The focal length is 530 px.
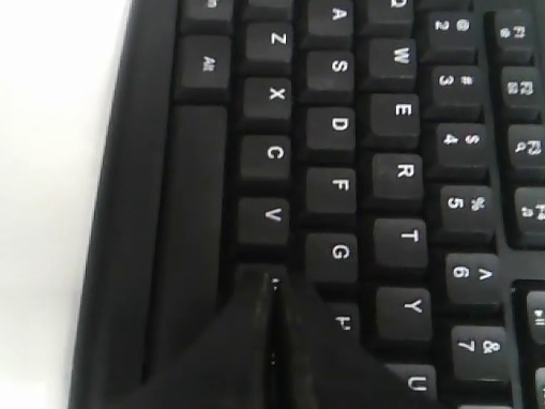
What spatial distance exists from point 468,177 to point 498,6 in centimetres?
5.9

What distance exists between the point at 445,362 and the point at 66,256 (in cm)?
11.3

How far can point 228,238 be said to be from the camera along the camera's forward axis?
0.484ft

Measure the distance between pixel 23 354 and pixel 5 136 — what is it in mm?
69

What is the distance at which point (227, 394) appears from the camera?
0.220ft

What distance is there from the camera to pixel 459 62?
0.162m

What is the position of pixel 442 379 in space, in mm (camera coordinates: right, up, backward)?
(43, -44, -137)

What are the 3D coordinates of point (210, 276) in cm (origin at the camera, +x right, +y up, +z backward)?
(-1.7, -2.0, -14.3)

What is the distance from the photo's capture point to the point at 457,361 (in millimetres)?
136

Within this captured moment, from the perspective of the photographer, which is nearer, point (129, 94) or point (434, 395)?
point (434, 395)

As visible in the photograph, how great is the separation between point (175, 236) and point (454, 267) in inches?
3.01

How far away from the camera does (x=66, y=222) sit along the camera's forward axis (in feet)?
0.541

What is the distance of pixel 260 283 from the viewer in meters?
0.108

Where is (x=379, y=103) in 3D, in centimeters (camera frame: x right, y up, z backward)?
(3.2, 3.0, -15.6)

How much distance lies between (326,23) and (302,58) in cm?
1.4

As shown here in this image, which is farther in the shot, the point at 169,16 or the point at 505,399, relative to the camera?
the point at 169,16

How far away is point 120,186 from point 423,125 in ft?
0.300

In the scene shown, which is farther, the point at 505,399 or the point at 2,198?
the point at 2,198

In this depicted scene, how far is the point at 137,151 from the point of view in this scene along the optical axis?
0.157 metres

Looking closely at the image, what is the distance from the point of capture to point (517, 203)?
0.148 metres

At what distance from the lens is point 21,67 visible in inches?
7.01
